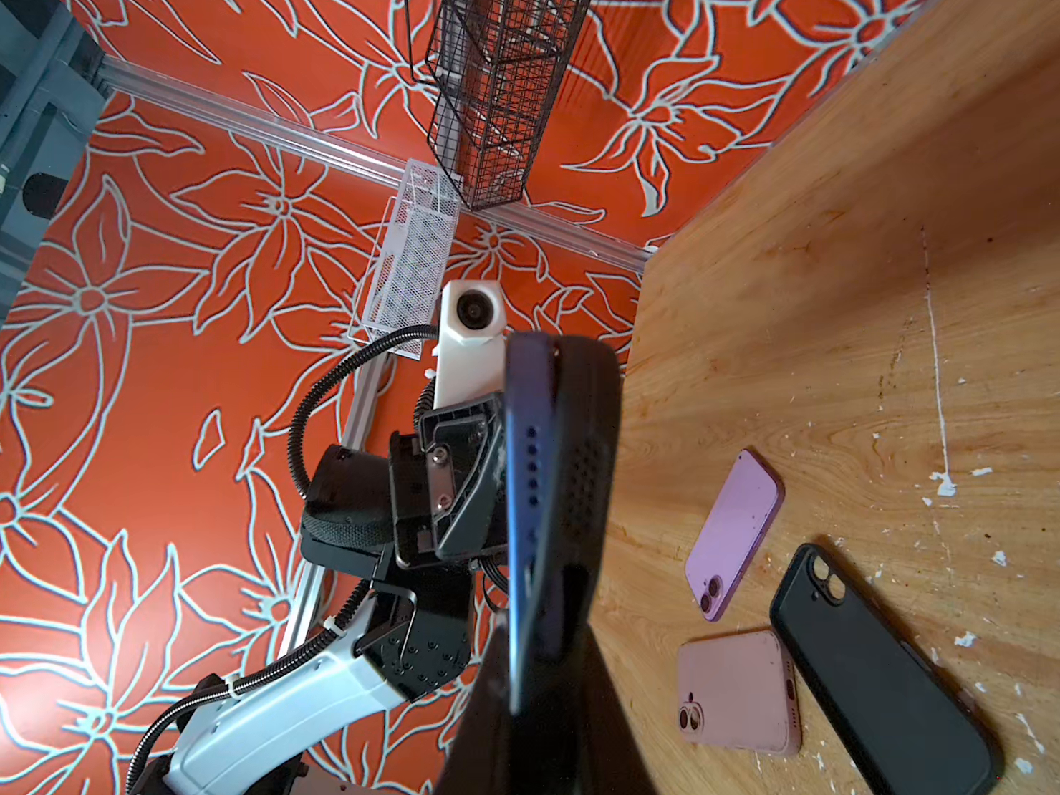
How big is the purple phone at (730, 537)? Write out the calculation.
Actual span ≈ 14.4 cm
Edges: (698, 603), (765, 467)
Apparent span = √((765 - 698)² + (603 - 467)²) = 152 px
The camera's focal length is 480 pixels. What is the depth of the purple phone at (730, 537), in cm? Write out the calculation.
Depth = focal length × actual span / apparent span = 480 × 14.4 / 152 = 45.5 cm
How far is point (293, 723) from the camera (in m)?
0.32
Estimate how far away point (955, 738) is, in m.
0.24
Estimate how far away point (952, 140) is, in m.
0.34
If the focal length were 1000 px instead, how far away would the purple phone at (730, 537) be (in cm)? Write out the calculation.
Depth = focal length × actual span / apparent span = 1000 × 14.4 / 152 = 94.7 cm
